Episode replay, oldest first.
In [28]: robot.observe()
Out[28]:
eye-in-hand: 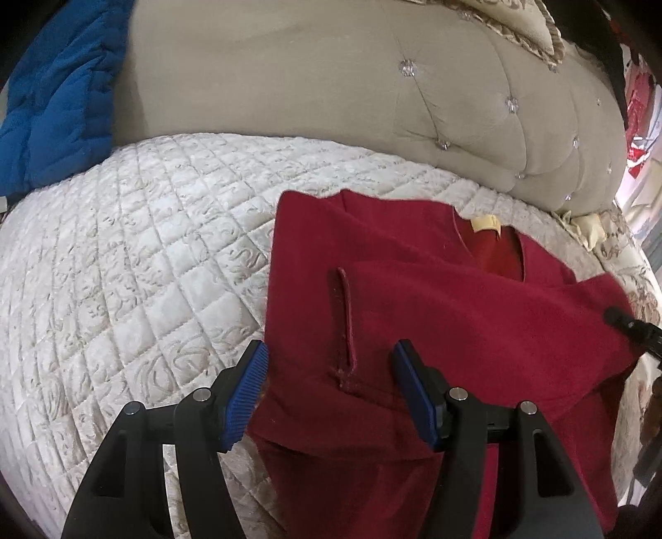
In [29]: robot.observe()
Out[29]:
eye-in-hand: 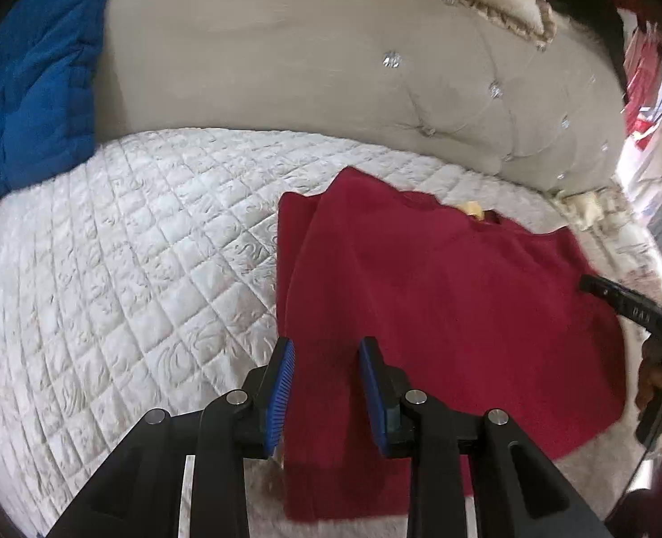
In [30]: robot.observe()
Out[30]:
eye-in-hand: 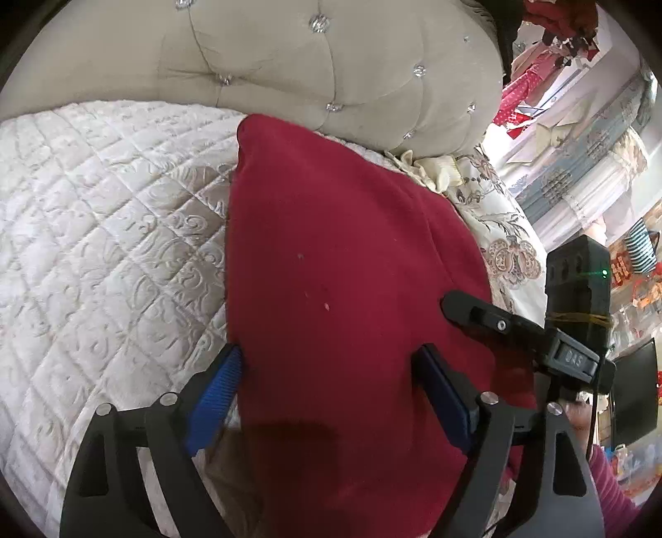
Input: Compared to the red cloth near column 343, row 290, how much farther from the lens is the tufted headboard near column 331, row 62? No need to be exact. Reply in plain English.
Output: 11 cm behind.
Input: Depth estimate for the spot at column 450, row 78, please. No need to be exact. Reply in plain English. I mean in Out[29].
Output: It's about 28 cm away.
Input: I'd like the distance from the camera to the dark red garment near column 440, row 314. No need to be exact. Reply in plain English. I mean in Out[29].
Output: I'd say 16 cm.
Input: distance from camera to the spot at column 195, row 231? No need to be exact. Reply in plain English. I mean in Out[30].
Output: It's 14 cm away.
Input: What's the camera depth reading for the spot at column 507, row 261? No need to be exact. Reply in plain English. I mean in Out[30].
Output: That's 43 cm.
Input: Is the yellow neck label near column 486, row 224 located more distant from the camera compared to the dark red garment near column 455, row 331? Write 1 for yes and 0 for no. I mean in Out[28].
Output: 1
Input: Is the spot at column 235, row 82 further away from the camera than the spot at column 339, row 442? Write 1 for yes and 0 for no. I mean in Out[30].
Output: 1
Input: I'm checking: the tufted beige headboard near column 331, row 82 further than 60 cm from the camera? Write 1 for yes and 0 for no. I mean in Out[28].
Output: 0
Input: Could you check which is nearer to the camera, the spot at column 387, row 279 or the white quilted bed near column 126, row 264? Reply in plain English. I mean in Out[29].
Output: Going with the spot at column 387, row 279.
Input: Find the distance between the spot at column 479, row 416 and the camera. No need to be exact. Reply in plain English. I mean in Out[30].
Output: Estimated at 6 cm.
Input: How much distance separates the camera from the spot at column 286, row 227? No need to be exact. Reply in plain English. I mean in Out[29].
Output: Estimated at 18 cm.
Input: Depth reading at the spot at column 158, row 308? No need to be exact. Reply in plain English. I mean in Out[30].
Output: Roughly 11 cm.
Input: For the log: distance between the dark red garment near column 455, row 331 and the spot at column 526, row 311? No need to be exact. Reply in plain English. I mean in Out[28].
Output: The distance is about 7 cm.
